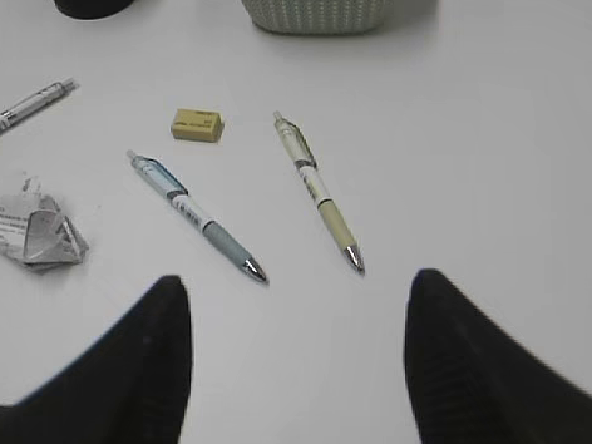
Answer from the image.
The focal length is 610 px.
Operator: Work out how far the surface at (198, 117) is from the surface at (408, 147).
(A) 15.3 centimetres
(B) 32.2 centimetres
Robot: A
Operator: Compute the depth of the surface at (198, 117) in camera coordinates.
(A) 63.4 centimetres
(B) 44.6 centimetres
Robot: B
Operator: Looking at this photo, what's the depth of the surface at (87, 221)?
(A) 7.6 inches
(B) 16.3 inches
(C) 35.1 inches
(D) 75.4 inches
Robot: B
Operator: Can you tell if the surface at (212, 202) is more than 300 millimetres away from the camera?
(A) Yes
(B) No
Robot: A
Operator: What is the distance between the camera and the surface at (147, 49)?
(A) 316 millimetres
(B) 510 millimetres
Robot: B
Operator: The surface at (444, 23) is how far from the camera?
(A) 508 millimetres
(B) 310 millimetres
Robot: A
